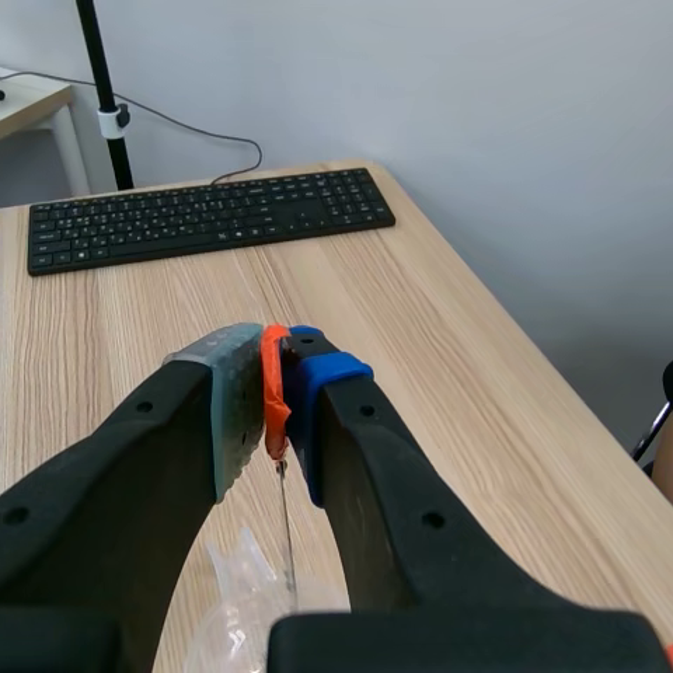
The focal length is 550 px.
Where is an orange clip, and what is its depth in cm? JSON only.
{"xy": [278, 412], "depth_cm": 11.3}
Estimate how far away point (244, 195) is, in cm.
67.5
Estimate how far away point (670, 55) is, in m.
0.579
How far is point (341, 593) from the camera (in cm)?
36.9
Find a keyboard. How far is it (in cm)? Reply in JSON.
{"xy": [166, 223], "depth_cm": 62.8}
